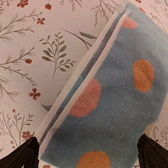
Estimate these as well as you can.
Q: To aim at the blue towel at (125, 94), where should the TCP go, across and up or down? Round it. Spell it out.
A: right: four centimetres; up: two centimetres
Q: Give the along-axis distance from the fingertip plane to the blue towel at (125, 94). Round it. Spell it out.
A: six centimetres
